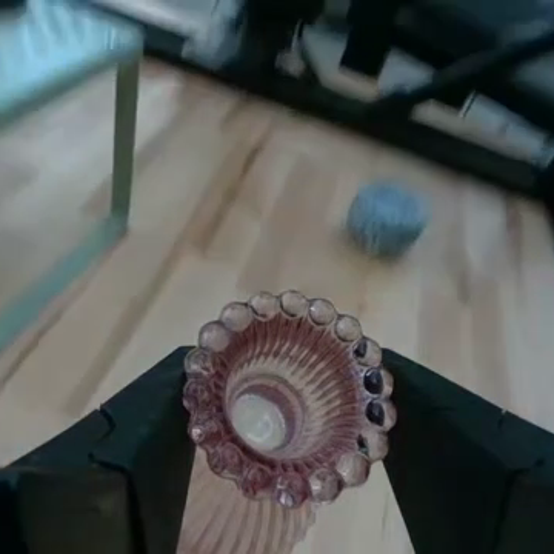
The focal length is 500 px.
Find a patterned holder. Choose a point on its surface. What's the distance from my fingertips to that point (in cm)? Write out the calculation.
Where the fingertips would meet: at (285, 369), depth ≈ 11.0 cm
Patterned holder: at (288, 387), depth ≈ 10.0 cm
Forward = object depth − fingertip depth = 10.0 − 11.0 = -1.0 cm
Right of the fingertips ≈ 0.0 cm
Down from the fingertips ≈ 0.2 cm
Straight-line distance = √(forward² + right² + down²) = √((-1.0)² + 0.0² + 0.2²) = 1.0 cm
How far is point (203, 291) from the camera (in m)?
0.346
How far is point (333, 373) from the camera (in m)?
0.098
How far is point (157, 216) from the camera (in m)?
0.387
